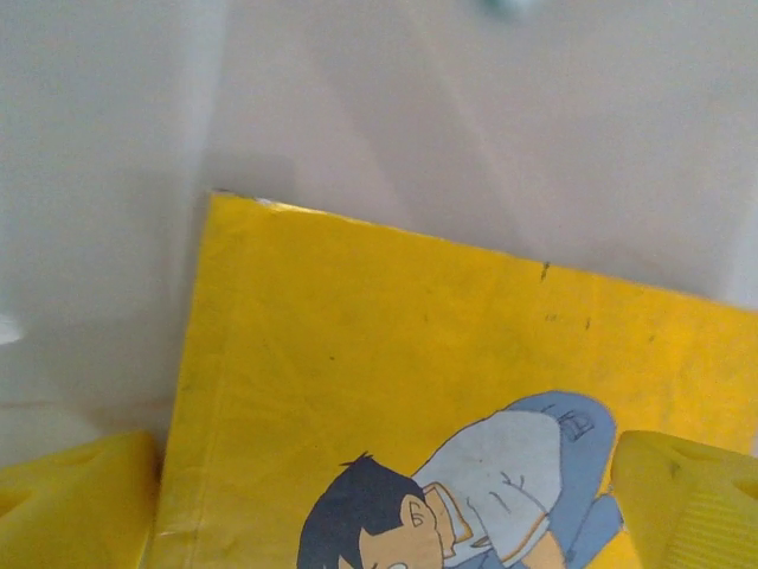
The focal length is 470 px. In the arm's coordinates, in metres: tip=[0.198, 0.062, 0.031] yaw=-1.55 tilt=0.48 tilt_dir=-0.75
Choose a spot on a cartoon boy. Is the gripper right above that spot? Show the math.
Cartoon boy: at (500, 468)
Spot straight below the gripper: (377, 440)
Error right in the image ~ 0.030 m
Error up in the image ~ -0.012 m
Image right, in the arm's axes = (cos(yaw), sin(yaw)) = (cos(-1.55), sin(-1.55)) = (0.021, -1.000)
Image up, in the arm's axes = (-sin(yaw), cos(yaw)) = (1.000, 0.021)
Move = error right * image right + error up * image up = 0.030 * (0.021, -1.000) + (-0.012) * (1.000, 0.021) = (-0.011, -0.030) m
New position = tip + move = (0.198, 0.062) + (-0.011, -0.030) = (0.187, 0.032) m
Length of the move = sqrt((-0.011)**2 + (-0.030)**2) = 0.032 m
Lined up (within 0.02 m)? 0.032 >= 0.02, so no
